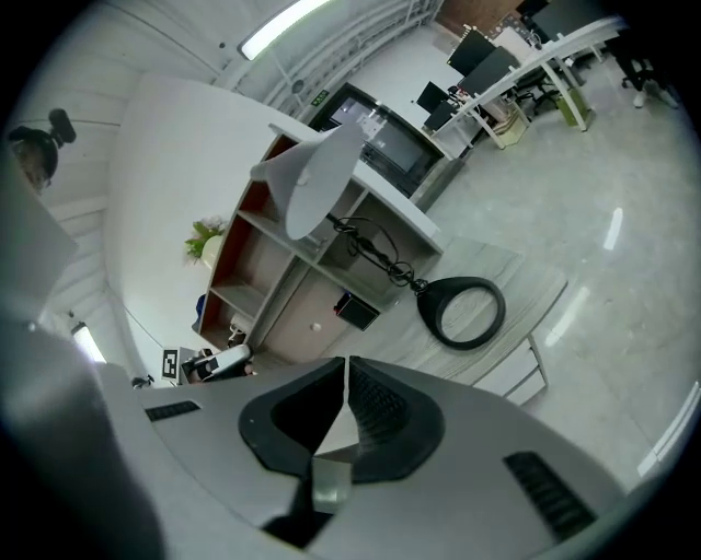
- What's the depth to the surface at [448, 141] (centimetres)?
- 222.9 cm
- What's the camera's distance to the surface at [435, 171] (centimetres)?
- 254.5 cm
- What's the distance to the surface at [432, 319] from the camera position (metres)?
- 0.315 m
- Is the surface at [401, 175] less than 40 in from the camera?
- no
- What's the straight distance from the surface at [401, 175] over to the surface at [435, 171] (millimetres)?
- 644 mm
